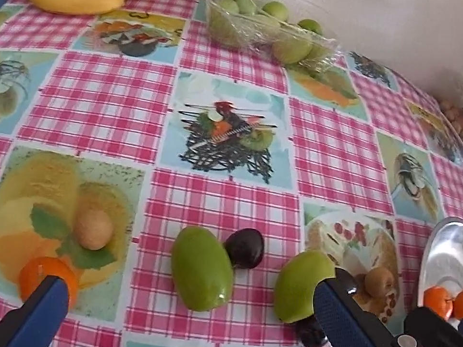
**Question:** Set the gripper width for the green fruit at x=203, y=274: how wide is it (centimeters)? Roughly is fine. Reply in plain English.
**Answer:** Approximately 3 cm.

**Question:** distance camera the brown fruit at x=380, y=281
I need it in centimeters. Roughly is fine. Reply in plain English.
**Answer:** The camera is 19 cm from the brown fruit at x=380, y=281.

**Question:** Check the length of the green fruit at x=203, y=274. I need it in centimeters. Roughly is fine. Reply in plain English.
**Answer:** I'd say 5 cm.

